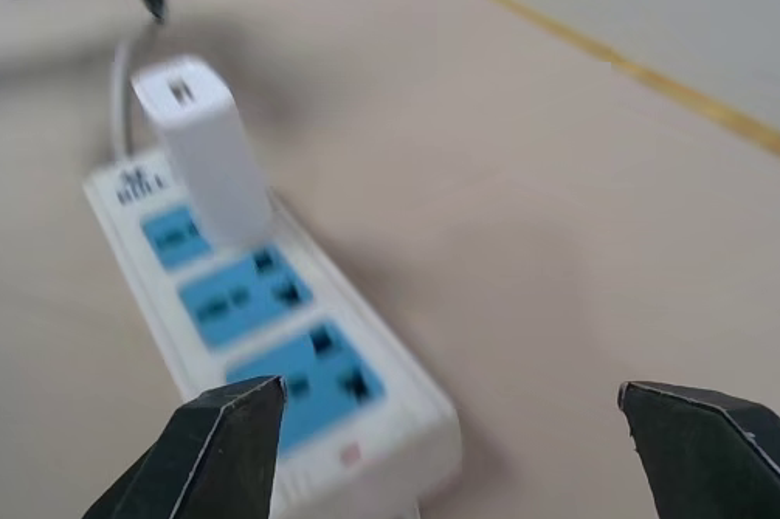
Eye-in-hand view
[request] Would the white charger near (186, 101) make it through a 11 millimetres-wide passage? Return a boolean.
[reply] False
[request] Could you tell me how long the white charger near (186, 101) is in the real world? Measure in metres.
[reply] 0.061 metres end to end.
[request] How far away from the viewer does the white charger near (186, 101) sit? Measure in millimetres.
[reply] Depth: 174 millimetres.
